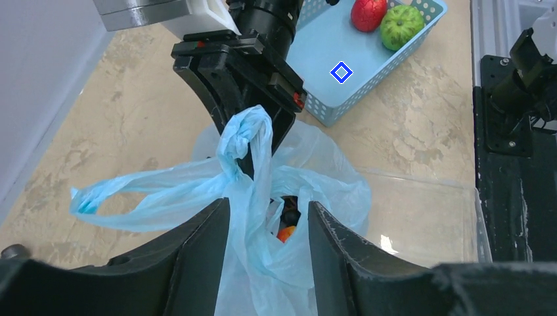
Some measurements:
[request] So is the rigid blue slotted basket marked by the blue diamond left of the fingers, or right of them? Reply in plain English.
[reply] I'm going with right.
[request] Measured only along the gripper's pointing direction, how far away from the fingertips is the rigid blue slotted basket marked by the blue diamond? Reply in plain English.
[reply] Around 38.8 centimeters to go.
